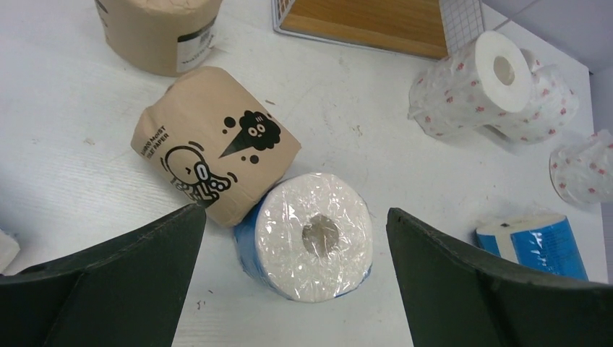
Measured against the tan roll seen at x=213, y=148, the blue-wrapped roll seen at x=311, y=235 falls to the right in the image.
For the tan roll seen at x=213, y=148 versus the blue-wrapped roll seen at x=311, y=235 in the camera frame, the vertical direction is up.
